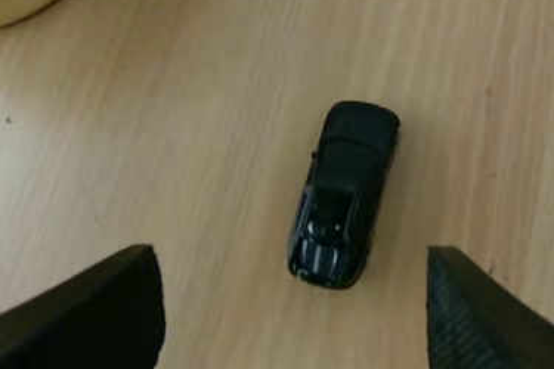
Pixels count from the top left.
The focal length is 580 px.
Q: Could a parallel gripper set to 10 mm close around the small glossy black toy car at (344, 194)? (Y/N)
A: N
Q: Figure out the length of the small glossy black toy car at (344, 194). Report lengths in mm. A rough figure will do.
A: Around 66 mm
